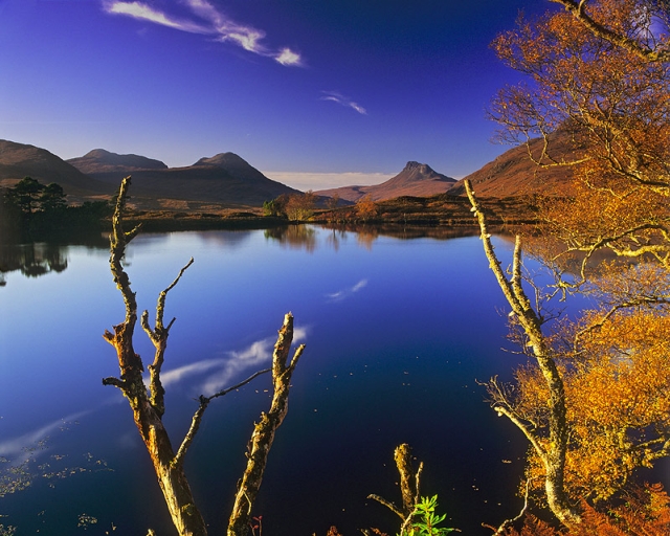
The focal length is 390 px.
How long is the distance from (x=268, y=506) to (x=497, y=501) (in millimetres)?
9195

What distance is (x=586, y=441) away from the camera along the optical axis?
17906 millimetres

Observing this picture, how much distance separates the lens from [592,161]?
12.2m

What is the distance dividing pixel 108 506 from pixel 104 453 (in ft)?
12.7

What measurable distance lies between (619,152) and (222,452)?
19.4 meters

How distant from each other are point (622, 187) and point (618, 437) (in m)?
11.1

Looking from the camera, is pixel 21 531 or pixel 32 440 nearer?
pixel 21 531

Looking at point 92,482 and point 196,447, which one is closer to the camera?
point 92,482

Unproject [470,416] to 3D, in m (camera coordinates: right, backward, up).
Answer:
(7.63, -21.75, -8.34)

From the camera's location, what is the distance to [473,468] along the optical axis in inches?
690

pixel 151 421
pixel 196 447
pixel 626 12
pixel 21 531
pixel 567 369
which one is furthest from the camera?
pixel 567 369

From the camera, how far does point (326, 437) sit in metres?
19.9

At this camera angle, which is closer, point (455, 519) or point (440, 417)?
point (455, 519)

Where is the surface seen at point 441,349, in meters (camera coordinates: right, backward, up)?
(8.55, -31.09, -6.53)

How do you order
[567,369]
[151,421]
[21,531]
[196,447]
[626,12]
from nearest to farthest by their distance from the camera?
[151,421]
[626,12]
[21,531]
[196,447]
[567,369]

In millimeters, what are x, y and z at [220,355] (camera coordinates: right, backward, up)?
(-8931, -30094, -6810)

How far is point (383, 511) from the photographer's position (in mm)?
15461

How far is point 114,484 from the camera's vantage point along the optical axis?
1608 cm

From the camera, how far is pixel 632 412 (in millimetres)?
17266

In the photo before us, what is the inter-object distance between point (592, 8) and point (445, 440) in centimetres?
1826

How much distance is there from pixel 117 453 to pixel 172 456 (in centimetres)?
1531

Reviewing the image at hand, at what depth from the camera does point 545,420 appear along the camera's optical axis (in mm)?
21812

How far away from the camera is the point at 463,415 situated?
21.8 meters
